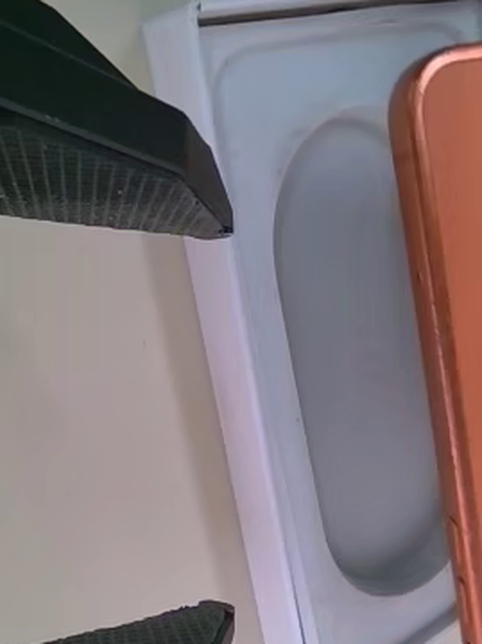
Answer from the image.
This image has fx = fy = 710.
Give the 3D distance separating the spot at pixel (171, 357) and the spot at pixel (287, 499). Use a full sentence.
In the real scene, the spot at pixel (171, 357) and the spot at pixel (287, 499) are separated by 1.9 inches, point to point.
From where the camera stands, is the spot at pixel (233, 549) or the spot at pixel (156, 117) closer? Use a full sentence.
Looking at the spot at pixel (233, 549) and the spot at pixel (156, 117), what sits nearer the lens is the spot at pixel (156, 117).
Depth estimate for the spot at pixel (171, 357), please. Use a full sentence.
The scene depth at the spot at pixel (171, 357) is 7.4 inches.
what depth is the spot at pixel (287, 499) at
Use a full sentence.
The scene depth at the spot at pixel (287, 499) is 7.4 inches.
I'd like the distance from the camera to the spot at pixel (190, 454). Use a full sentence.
Seen from the camera, the spot at pixel (190, 454) lies at a depth of 7.7 inches.
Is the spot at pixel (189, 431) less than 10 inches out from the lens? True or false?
true
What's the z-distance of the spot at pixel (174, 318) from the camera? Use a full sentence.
The range from the camera to the spot at pixel (174, 318) is 7.3 inches.
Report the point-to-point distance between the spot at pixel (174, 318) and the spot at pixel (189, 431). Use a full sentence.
The straight-line distance between the spot at pixel (174, 318) and the spot at pixel (189, 431) is 1.3 inches.
